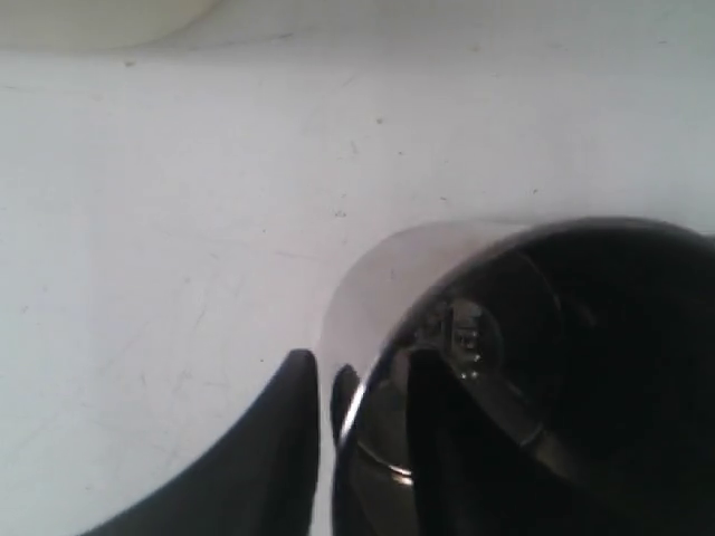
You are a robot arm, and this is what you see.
Let me know the depth of the surface at (x=602, y=421). Answer in inches. Digits only. Answer: 5.8
Let me know the depth of the surface at (x=318, y=97). Answer in inches. Digits only. Answer: 6.8
Let me know the depth of the surface at (x=67, y=443). Answer in inches. Digits only. Answer: 6.0
Let me know the depth of the surface at (x=512, y=188). Answer in inches. Digits only. Answer: 7.3
Let me know the depth of the surface at (x=297, y=490). Answer in inches. Digits only. Answer: 3.3
Let me know the depth of the surface at (x=368, y=136). Answer in inches. Digits only. Answer: 6.9
